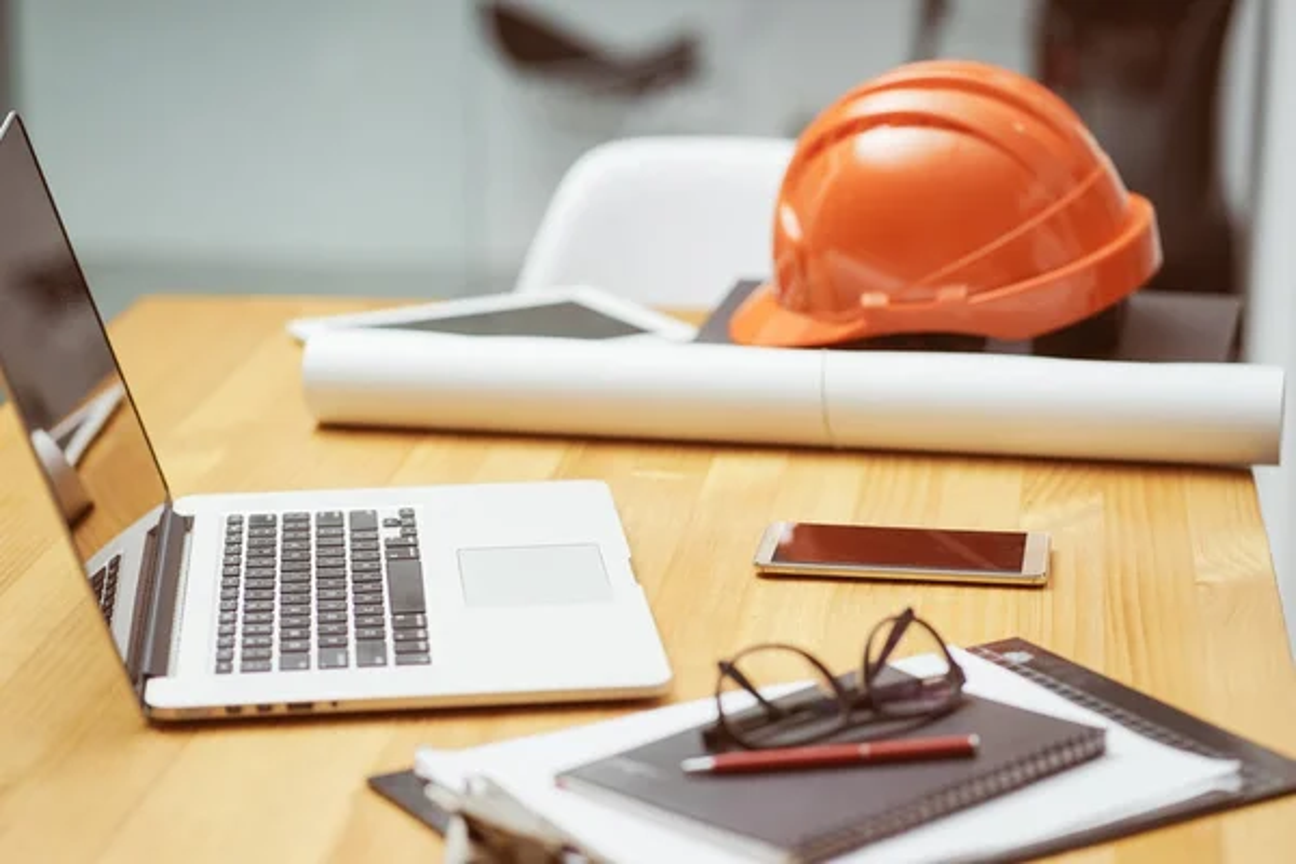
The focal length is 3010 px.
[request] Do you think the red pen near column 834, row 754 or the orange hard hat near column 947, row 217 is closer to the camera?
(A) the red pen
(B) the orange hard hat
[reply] (A)
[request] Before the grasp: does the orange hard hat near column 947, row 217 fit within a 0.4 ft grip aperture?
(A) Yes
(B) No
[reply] (B)
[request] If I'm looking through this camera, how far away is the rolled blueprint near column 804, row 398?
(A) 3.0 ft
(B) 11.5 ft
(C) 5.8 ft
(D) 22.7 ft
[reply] (C)
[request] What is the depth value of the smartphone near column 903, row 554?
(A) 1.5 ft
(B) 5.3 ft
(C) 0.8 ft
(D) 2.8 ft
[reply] (B)
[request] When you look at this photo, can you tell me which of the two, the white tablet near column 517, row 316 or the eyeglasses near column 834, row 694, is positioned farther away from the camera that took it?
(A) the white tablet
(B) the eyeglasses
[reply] (A)
